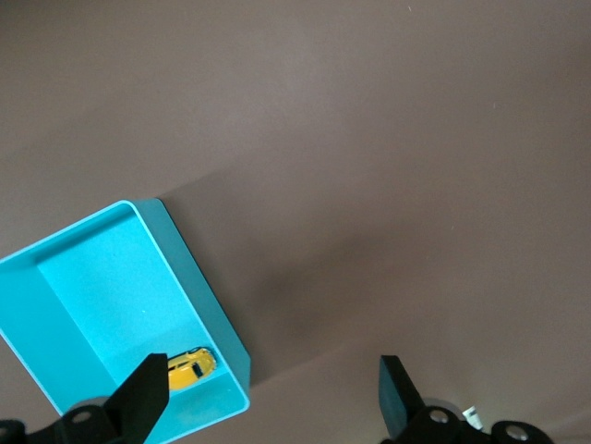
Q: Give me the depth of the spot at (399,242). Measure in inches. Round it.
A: 21 inches
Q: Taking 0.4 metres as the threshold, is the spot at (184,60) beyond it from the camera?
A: yep
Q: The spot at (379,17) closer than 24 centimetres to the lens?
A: nope
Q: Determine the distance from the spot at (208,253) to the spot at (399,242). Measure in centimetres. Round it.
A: 28 centimetres
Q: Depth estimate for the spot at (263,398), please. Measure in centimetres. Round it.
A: 58 centimetres
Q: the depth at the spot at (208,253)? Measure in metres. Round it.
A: 0.53 metres
